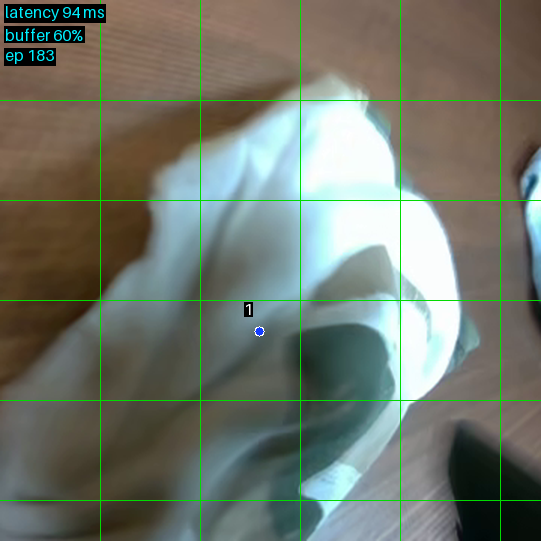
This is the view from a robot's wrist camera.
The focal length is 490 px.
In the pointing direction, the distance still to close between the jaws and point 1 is 3.3 cm.
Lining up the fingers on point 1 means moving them 0.1 cm to the right and 0.5 cm up.
